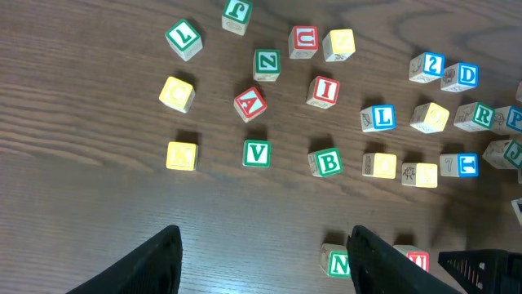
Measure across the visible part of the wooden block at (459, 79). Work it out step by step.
True size ~ 3.9 cm
Opposite edges: (459, 63), (459, 91)
Size in pixels = 91 - 63 = 28 px
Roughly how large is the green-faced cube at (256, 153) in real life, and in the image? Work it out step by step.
True size ~ 3.0 cm
Opposite edges: (256, 140), (256, 167)
Size in pixels = 167 - 140 = 27 px
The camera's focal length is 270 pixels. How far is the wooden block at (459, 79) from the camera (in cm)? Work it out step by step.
Distance from the camera = focal length * true size / size in pixels = 270 * 3.9 / 28 = 37.6 cm
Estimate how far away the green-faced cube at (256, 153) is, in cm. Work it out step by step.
Distance from the camera = focal length * true size / size in pixels = 270 * 3.0 / 27 = 30.0 cm
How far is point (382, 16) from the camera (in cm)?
37.6
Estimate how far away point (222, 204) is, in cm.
33.0
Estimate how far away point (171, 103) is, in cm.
30.1
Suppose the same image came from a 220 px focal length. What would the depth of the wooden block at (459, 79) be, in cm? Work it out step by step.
Distance from the camera = focal length * true size / size in pixels = 220 * 3.9 / 28 = 30.6 cm
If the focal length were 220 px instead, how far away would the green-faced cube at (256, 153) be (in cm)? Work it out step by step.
Distance from the camera = focal length * true size / size in pixels = 220 * 3.0 / 27 = 24.4 cm
